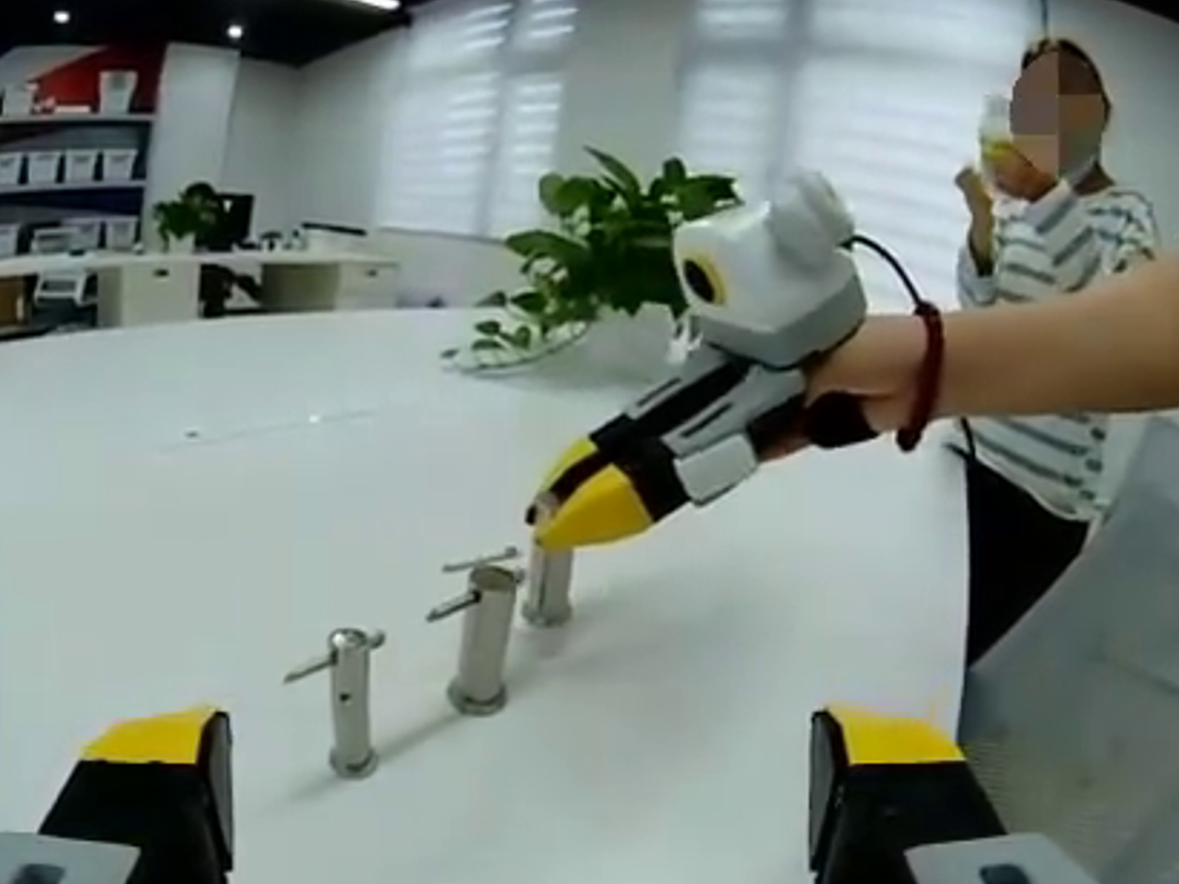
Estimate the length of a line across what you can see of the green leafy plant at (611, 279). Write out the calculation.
Actual span ≈ 27.5 cm
Opposite edges: (522, 232), (680, 315)
Span in pixels = sqrt((680 - 522)^2 + (315 - 232)^2) = 178 px
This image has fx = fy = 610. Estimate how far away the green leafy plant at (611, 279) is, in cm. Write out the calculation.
Distance = focal length * actual span / span in pixels = 610 * 27.5 / 178 = 94.2 cm
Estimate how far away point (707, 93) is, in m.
2.376
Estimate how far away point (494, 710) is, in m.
0.250
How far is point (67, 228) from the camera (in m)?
3.712
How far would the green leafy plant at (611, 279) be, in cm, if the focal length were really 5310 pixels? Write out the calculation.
Distance = focal length * actual span / span in pixels = 5310 * 27.5 / 178 = 820.4 cm
